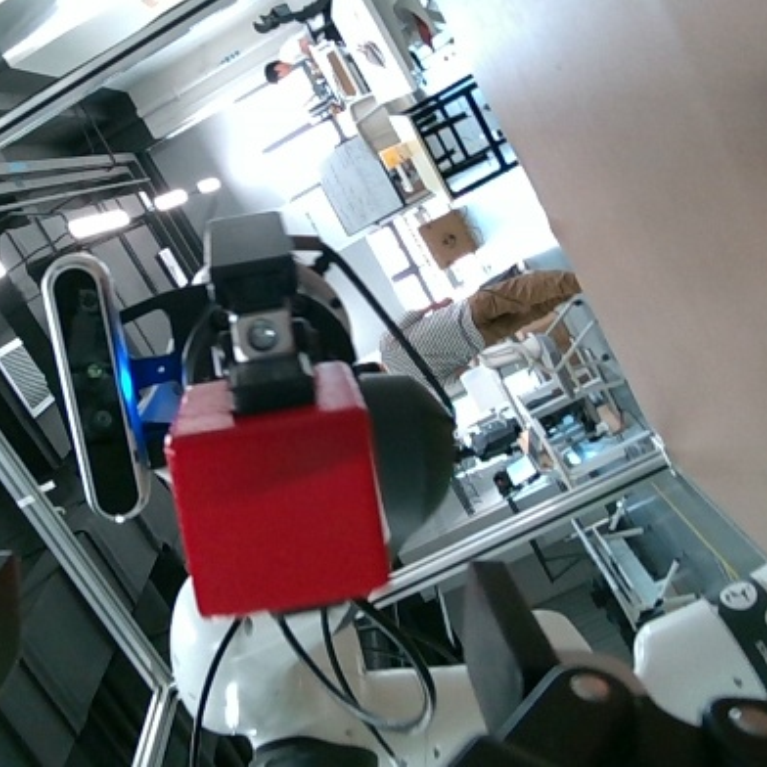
The true width of the red block at pixel column 276, row 488 is 5 centimetres.
